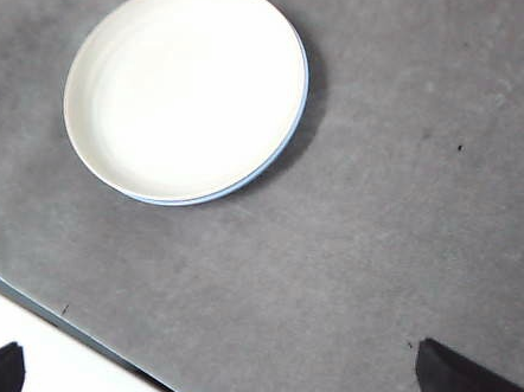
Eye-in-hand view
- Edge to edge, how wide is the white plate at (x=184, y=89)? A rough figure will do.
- 200mm
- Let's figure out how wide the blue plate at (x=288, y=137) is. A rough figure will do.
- 200mm
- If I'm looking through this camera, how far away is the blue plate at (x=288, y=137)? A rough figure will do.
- 401mm
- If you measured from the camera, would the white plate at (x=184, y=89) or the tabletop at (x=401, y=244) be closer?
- The tabletop
